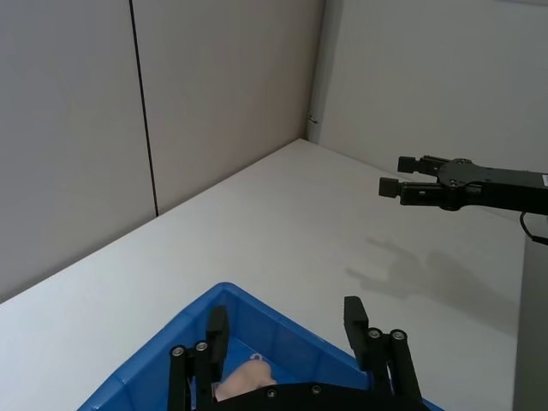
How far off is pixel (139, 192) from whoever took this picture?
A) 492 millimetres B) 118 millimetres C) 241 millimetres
A)
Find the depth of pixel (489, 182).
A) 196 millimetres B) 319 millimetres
B)
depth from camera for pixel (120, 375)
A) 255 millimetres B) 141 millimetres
A)
